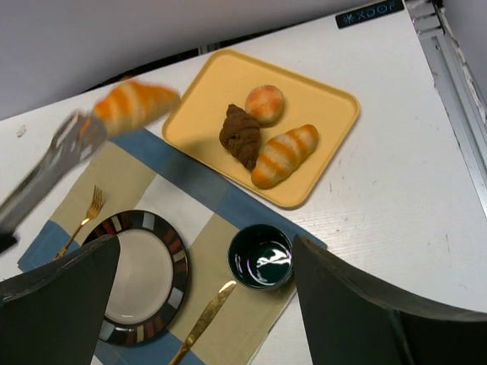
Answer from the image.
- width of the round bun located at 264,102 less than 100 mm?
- Yes.
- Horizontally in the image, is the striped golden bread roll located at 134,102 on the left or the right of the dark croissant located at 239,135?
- Left.
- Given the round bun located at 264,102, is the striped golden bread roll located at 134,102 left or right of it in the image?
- Left.
